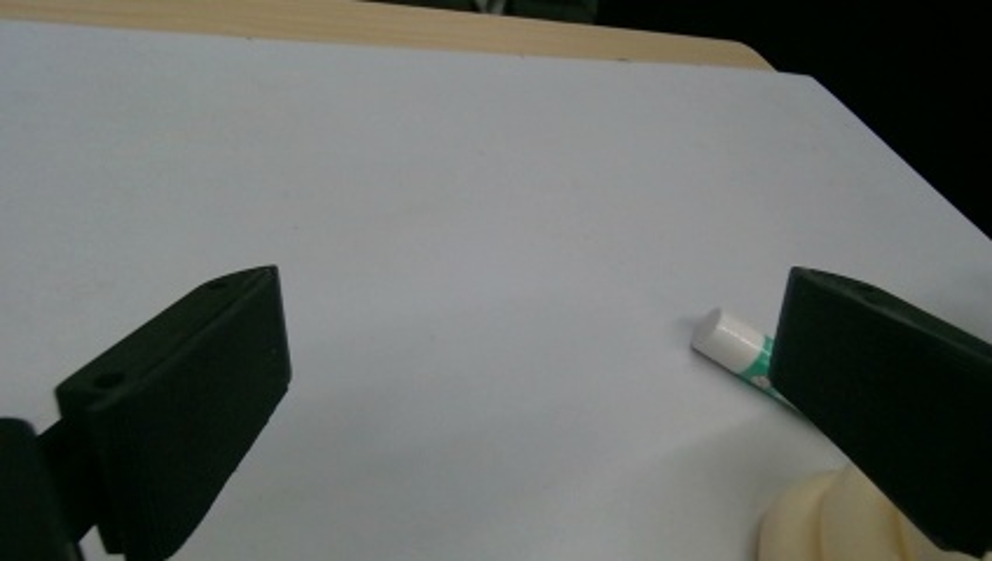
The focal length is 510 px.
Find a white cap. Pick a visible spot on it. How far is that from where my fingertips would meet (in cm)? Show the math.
Where the fingertips would meet: at (541, 289), depth ≈ 11.2 cm
White cap: at (728, 340), depth ≈ 25.7 cm
Ahead = object depth − fingertip depth = 25.7 − 11.2 = 14.5 cm
Right of the fingertips ≈ 10.8 cm
Down from the fingertips ≈ 2.8 cm
Total distance = √(ahead² + right² + down²) = √(14.5² + 10.8² + 2.8²) = 18.3 cm
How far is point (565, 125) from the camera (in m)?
0.36
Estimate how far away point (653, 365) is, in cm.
26.0
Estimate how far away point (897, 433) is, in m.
0.07
